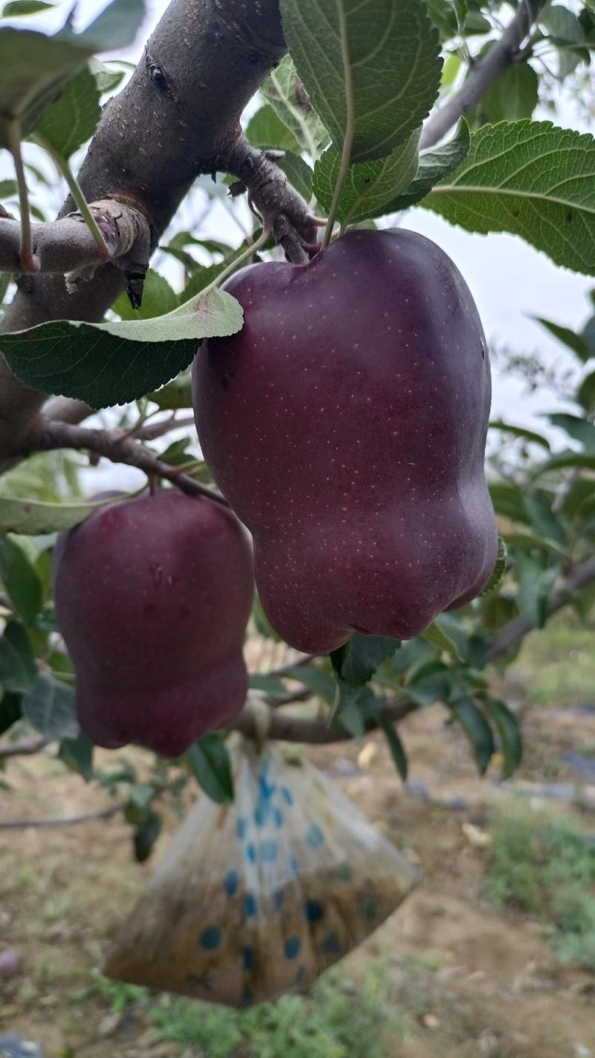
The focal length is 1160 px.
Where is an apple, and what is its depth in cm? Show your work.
Position in the image: (354, 436)
Edges: (341, 239), (367, 633)
Size in the image = sqrt((367 - 341)**2 + (633 - 239)**2) = 395 px
Real size ~ 9.0 cm
Depth = focal length * real size / size in the image = 1160 * 9.0 / 395 = 26.4 cm
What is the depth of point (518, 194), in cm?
29.9
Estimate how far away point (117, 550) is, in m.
0.379
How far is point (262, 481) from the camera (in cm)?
27.5
